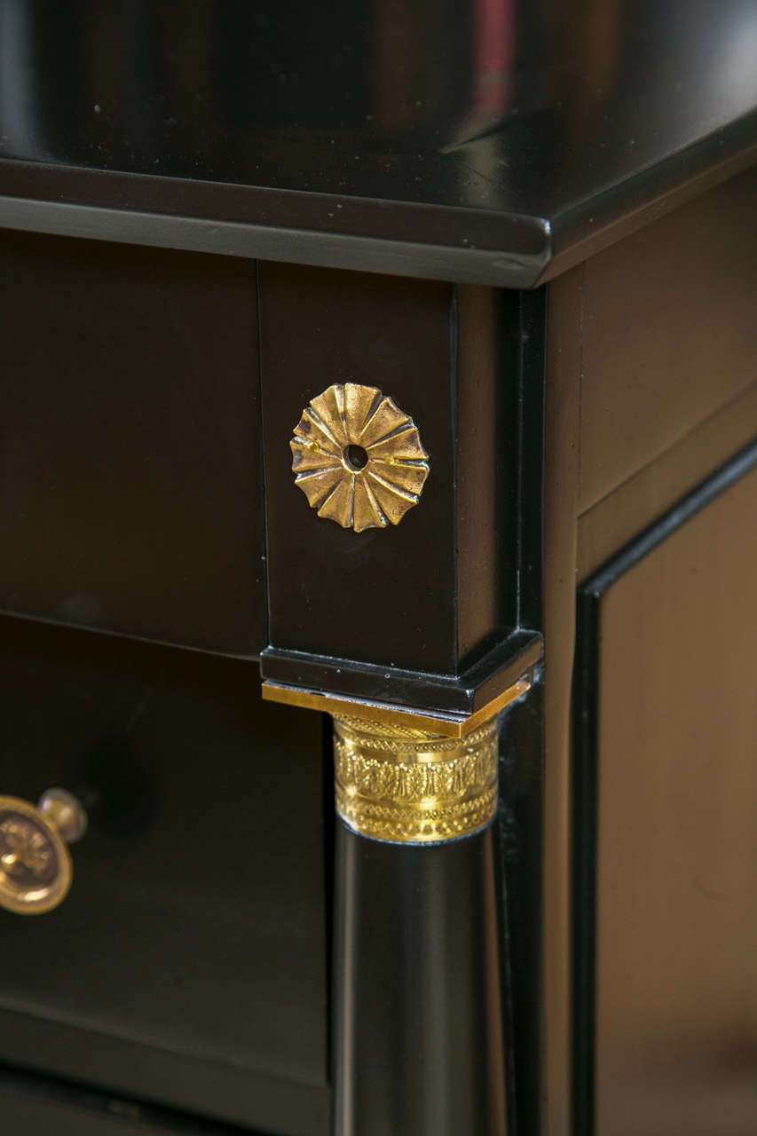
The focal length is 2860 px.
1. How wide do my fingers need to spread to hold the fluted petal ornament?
About 41 mm across.
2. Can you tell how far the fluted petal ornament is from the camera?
791 mm from the camera.
